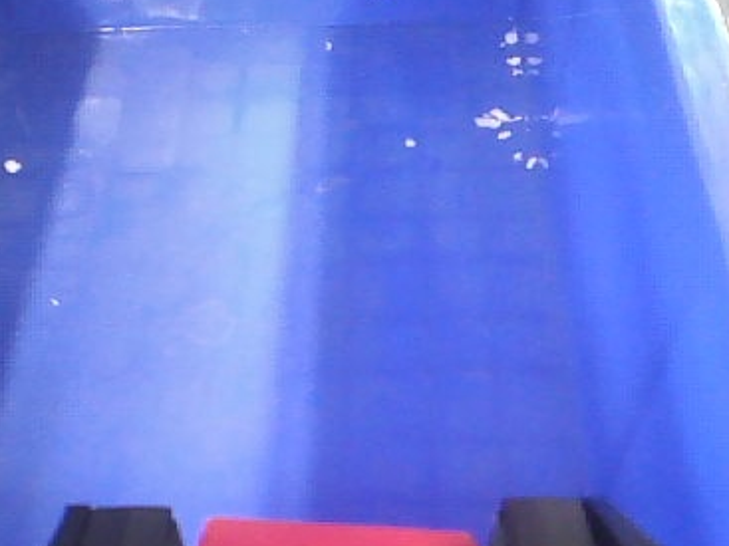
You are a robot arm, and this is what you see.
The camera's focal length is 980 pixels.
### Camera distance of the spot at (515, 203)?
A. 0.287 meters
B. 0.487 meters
B.

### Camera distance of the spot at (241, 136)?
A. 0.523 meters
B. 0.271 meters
A.

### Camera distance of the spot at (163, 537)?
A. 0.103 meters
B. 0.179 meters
A.

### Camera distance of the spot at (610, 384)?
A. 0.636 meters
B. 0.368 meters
B.

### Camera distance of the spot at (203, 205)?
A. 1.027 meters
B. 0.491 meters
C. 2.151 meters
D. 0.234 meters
B.

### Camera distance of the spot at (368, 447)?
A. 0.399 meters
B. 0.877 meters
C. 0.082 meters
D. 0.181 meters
A.

